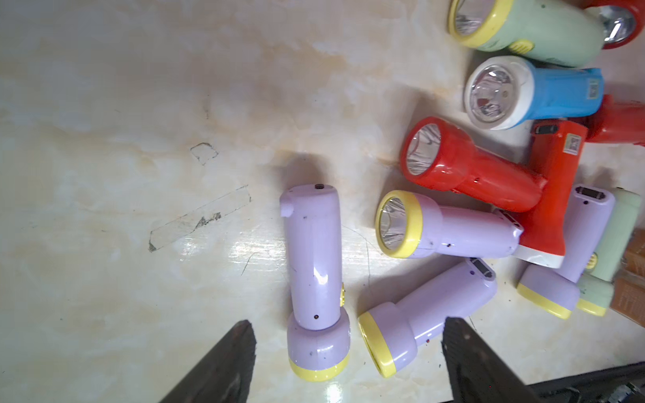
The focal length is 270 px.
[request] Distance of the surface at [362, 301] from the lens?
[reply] Close to 0.233 m.
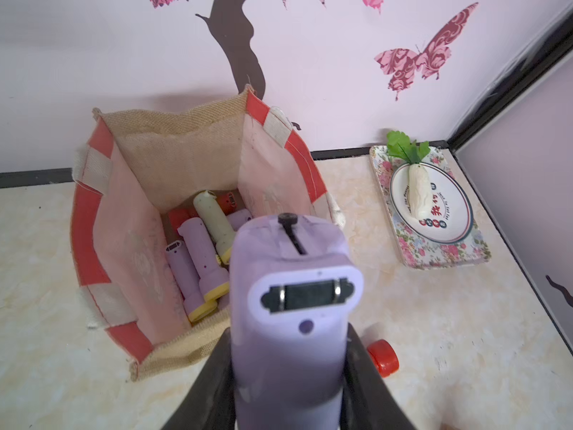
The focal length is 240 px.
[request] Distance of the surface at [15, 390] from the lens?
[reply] Close to 0.319 m.
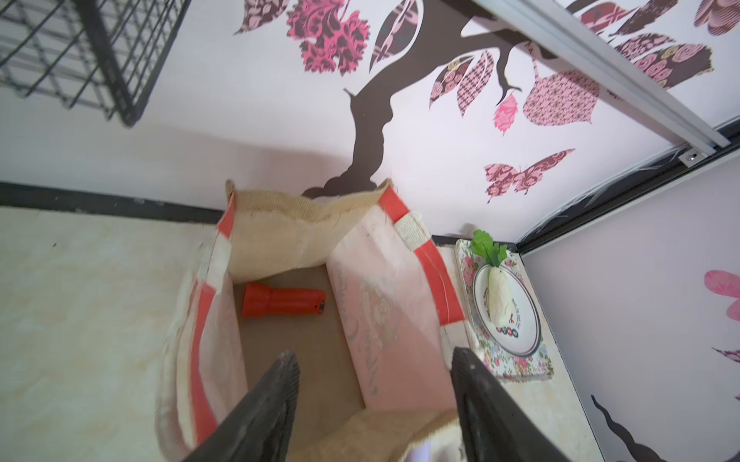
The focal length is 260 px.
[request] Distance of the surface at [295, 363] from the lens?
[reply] Close to 0.095 m.
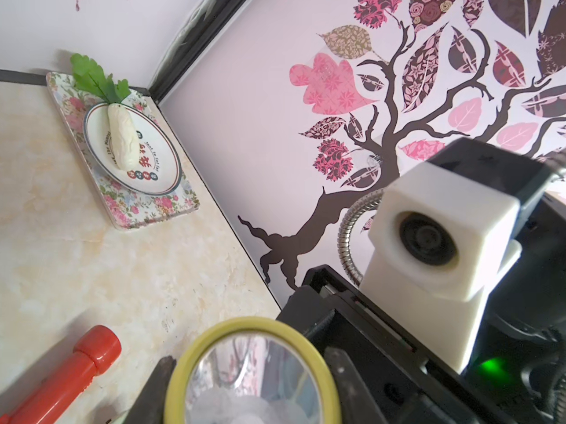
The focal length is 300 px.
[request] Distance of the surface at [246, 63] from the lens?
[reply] Close to 0.687 m.
